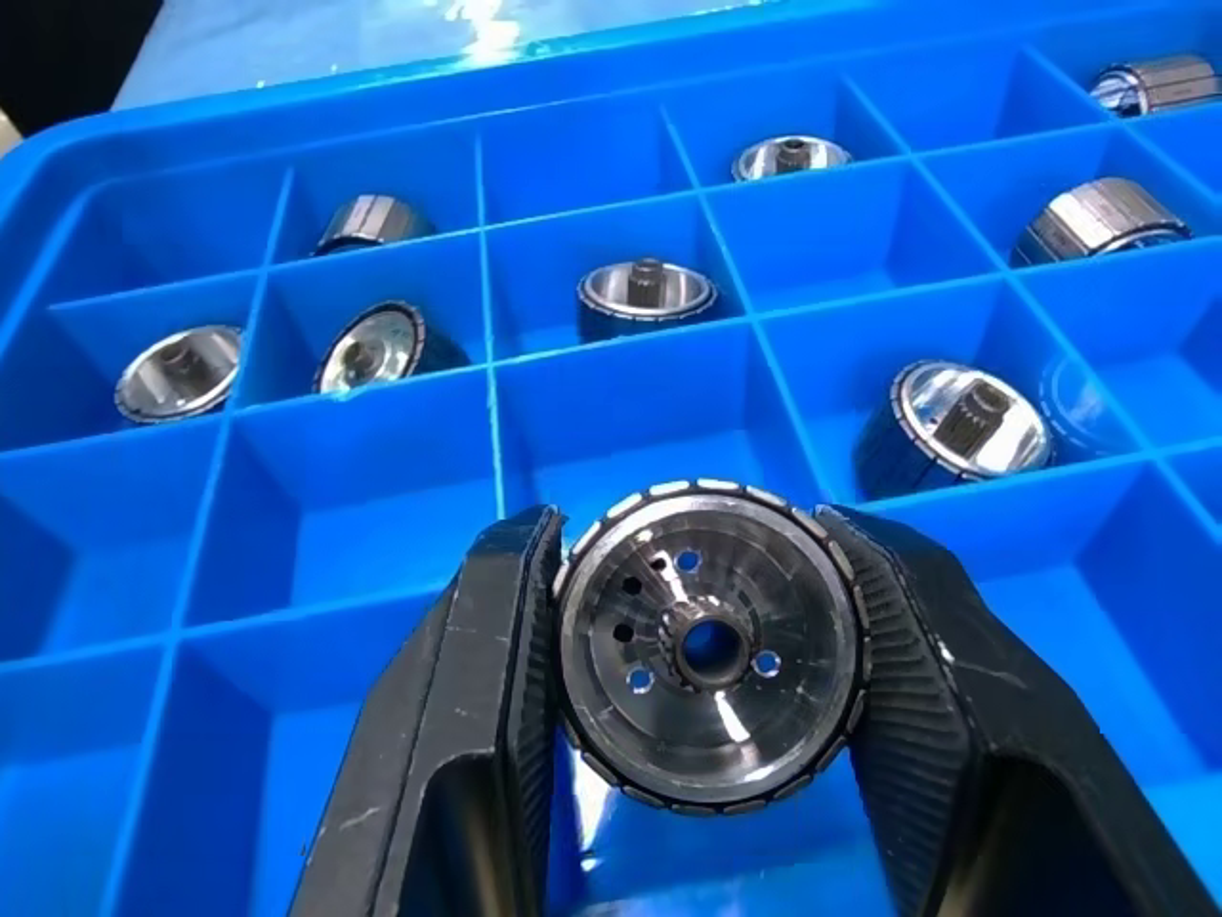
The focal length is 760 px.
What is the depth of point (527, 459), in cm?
15.9
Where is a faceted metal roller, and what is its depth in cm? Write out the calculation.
Location: (715, 644)
Edge pixels: (708, 480), (716, 810)
Span in pixels = sqrt((716 - 708)**2 + (810 - 480)**2) = 330 px
True span ~ 3.5 cm
Distance = focal length * true span / span in pixels = 760 * 3.5 / 330 = 8.1 cm
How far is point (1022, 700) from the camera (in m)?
0.062
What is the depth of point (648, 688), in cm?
8.4
